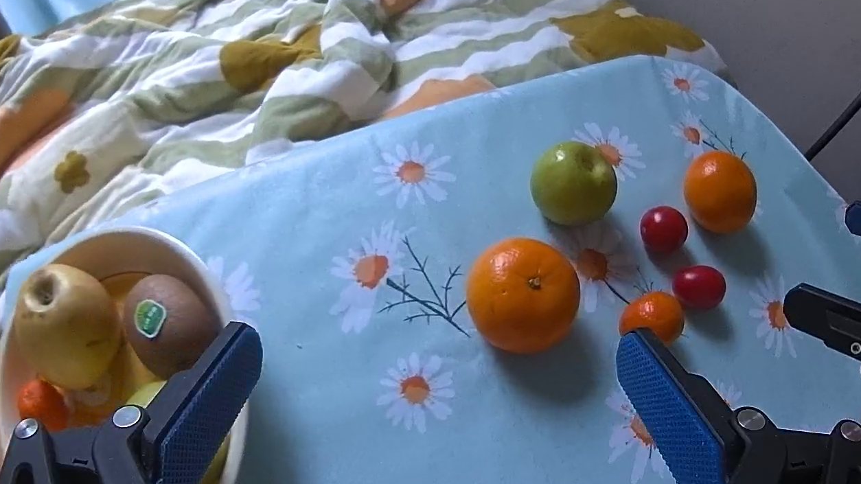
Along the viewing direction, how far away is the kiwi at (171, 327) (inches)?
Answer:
Roughly 6.7 in from the viewpoint.
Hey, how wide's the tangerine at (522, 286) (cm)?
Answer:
I'd say 5.5 cm.
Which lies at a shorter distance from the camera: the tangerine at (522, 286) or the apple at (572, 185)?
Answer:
The tangerine is the nearer one.
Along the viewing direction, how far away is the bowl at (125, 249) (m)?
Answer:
0.208 m or so.
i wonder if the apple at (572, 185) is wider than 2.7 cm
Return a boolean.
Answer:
True
